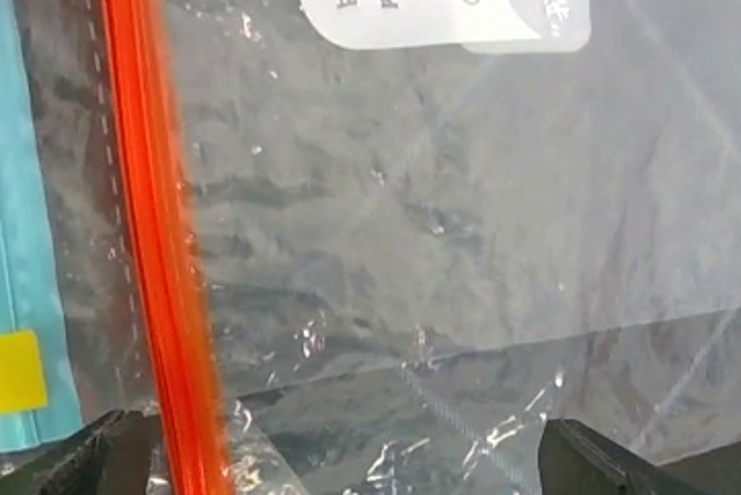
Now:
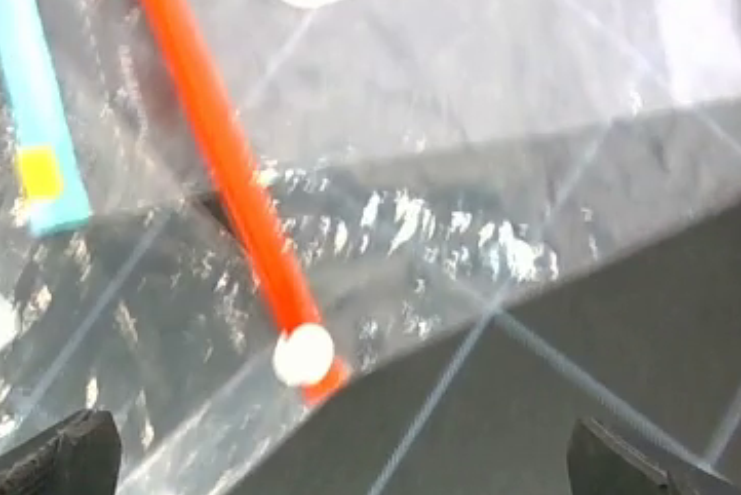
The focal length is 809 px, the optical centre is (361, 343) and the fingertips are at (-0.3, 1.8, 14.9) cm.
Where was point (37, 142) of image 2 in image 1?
[16, 325]
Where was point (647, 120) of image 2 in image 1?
out of view
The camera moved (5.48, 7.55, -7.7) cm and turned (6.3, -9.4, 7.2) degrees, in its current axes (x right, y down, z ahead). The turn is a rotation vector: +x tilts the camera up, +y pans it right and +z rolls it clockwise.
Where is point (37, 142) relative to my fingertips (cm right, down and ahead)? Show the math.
Match in image 1: (16, 325)
Lens distortion: small
Without the rotation = (16, 325) rotated by (-6.3, 9.4, -7.2) degrees = (168, 446)
Disparity in y = 446 - 142 = 304 px
Pixels from centre = 446 - 343 = 103 px
Depth = (focal length * move down - pixels from centre * move ahead) / disparity = (809 * 7.55 - 103 * (-7.7)) / 304 = (6107.95 - (-793.1)) / 304 = 6901.05 / 304 = 22.7 cm
Right of the camera = (x - centre x) * depth / focal length = (37 - 361) * 22.7 / 809 = -9.1 cm
Down from the camera = (y - centre y) * depth / focal length = (142 - 343) * 22.7 / 809 = -5.6 cm
Offset = (right, down, depth) - fingertips = (-9.1, -5.6, 22.7) - (-0.3, 1.8, 14.9) = (-8.8, -7.4, 7.8) cm
If I closed now, would that point be between the fingertips? no
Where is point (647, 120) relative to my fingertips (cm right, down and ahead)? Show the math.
Match in image 1: out of view, so can't triangulate
Depth by eye: about 28.8 cm
Right of the camera = (x - centre x) * depth / focal length = (647 - 361) * 28.8 / 809 = 10.2 cm
Down from the camera = (y - centre y) * depth / focal length = (120 - 343) * 28.8 / 809 = -7.9 cm
Offset = (right, down, depth) - fingertips = (10.2, -7.9, 28.8) - (-0.3, 1.8, 14.9) = (10.5, -9.7, 13.9) cm
If I closed now, would that point be between the fingertips? no
